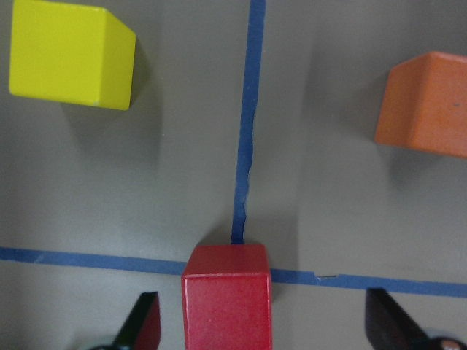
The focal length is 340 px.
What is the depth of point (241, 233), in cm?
22.9
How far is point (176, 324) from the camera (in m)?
0.239
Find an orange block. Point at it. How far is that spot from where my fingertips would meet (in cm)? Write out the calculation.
Where the fingertips would meet: at (260, 298), depth ≈ 16.0 cm
Orange block: at (427, 106), depth ≈ 16.6 cm
Ahead = object depth - fingertip depth = 16.6 - 16.0 = 0.6 cm
Right of the fingertips ≈ 8.3 cm
Down from the fingertips ≈ -9.2 cm
Straight-line distance = √(ahead² + right² + down²) = √(0.6² + 8.3² + (-9.2)²) = 12.4 cm
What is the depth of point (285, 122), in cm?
21.8
